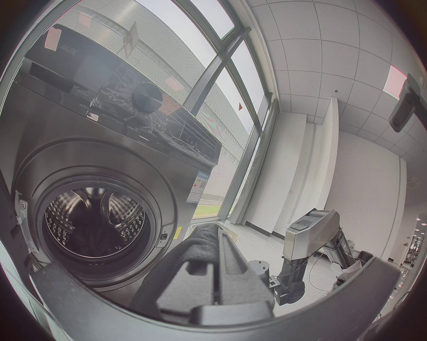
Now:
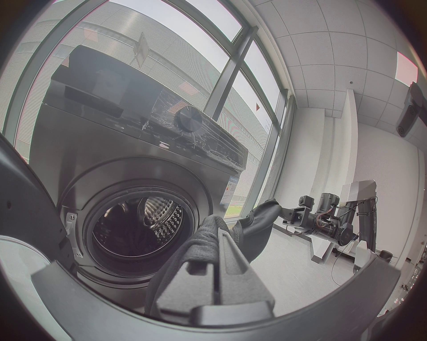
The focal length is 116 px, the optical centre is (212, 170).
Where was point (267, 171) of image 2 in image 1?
[246, 171]
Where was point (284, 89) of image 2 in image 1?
[269, 92]
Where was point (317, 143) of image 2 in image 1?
[296, 147]
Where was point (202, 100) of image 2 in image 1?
[182, 93]
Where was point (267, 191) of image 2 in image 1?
[245, 191]
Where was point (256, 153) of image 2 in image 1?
[236, 154]
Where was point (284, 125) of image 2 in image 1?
[265, 127]
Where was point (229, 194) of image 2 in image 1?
[197, 191]
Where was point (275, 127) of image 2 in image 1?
[257, 129]
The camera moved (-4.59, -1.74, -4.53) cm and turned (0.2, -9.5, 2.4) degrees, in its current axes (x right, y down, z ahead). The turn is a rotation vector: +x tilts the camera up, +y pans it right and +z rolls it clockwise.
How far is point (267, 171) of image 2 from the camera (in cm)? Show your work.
Match in image 1: (246, 171)
Lens distortion: small
Corrected for the turn = (246, 171) rotated by (-0.2, 9.5, -2.4) degrees = (268, 170)
Parallax in x = 268 - 267 = 1 px, too small to triangulate
Estimated depth ≈ 200.1 cm
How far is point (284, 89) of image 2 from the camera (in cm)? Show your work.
Match in image 1: (269, 92)
Lens distortion: too large to triangulate
Estimated depth ≈ 203.3 cm
